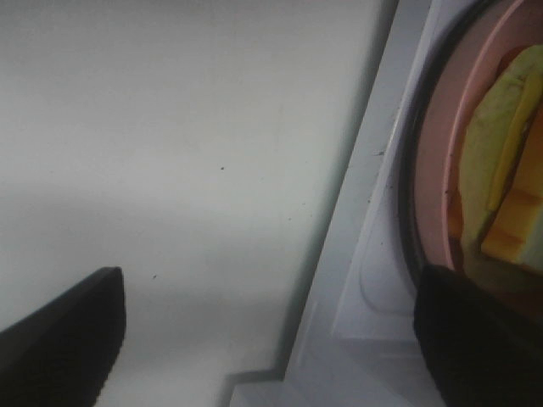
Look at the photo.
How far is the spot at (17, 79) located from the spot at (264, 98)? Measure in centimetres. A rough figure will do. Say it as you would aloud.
Twelve centimetres
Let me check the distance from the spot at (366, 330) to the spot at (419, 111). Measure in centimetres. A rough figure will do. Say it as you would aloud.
Thirteen centimetres
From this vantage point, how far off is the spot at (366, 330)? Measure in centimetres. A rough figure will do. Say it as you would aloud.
Twenty-six centimetres
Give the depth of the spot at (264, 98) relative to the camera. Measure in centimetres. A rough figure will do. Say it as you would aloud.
Twenty-five centimetres
